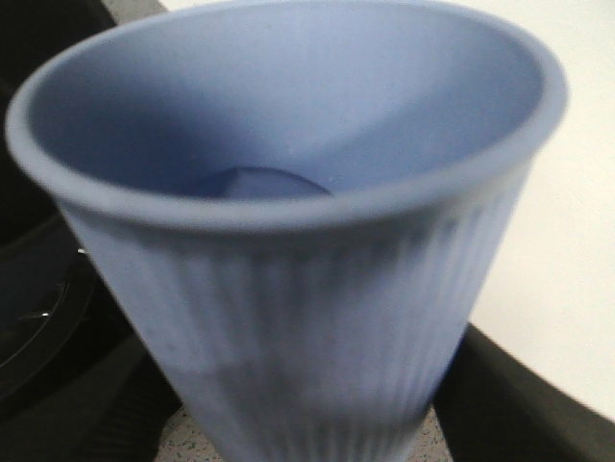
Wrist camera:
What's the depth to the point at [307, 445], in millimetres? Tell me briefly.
Seen from the camera, the point at [307, 445] lies at a depth of 85 millimetres.
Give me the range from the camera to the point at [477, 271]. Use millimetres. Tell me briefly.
The estimated depth of the point at [477, 271] from the camera is 68 millimetres.
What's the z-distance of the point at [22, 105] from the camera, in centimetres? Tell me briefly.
The estimated depth of the point at [22, 105] from the camera is 7.1 centimetres.
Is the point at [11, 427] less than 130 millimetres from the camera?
Yep.
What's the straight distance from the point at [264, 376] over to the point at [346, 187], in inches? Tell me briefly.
The straight-line distance between the point at [264, 376] and the point at [346, 187] is 2.7 inches.
